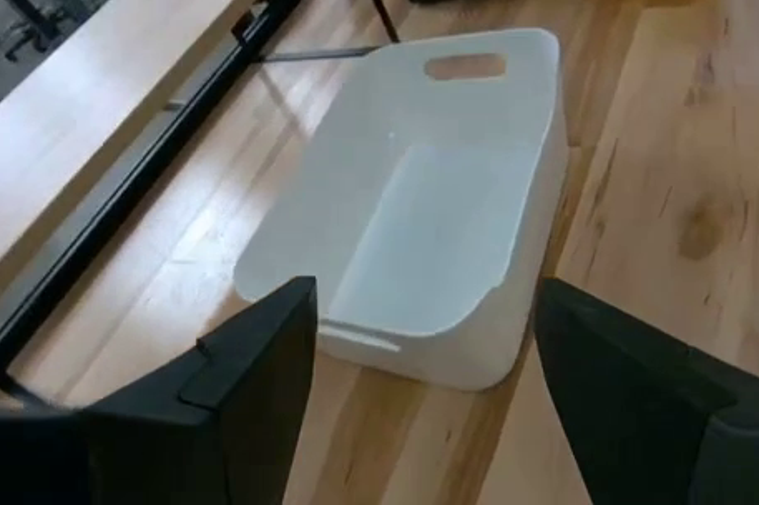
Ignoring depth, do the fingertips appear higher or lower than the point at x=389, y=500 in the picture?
Higher.

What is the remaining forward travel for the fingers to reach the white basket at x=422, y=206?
10.0 in.

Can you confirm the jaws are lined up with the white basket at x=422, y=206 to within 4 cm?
No.

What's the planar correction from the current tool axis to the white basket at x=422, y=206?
0.6 in right, 2.7 in down.

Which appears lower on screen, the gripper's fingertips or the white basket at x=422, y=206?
The gripper's fingertips.

